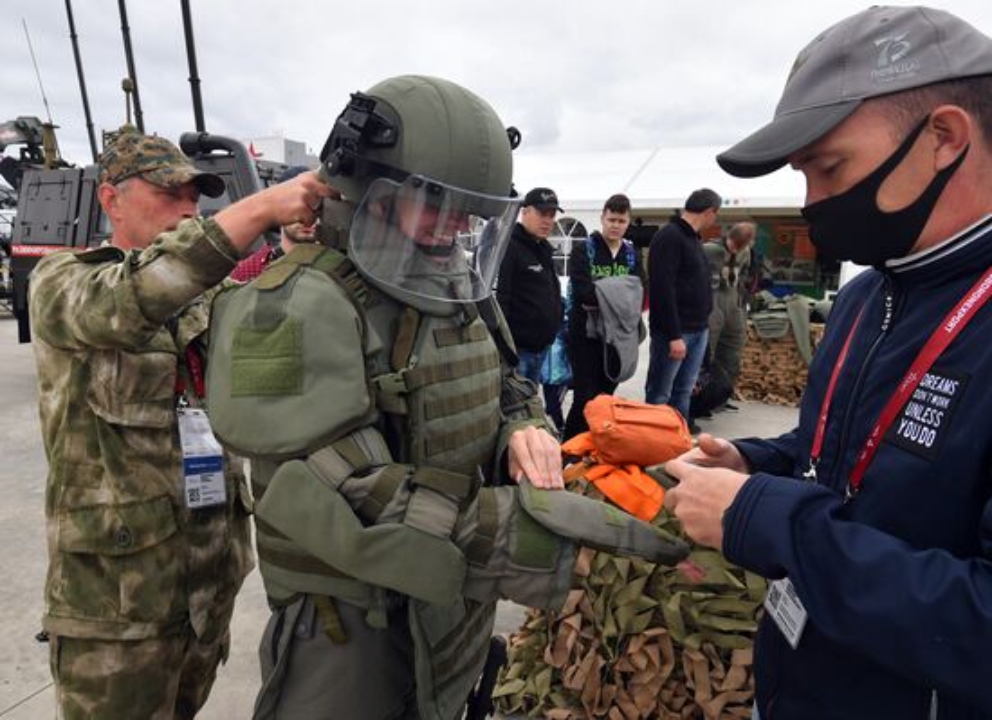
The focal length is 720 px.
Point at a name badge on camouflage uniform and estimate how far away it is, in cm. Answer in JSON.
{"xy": [201, 461], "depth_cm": 109.7}
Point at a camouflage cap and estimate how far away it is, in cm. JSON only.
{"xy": [154, 163], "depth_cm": 115.3}
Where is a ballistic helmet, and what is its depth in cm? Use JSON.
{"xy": [424, 190], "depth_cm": 86.6}
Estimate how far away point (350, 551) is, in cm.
74.7
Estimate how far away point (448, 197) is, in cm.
88.0
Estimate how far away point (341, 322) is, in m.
0.802
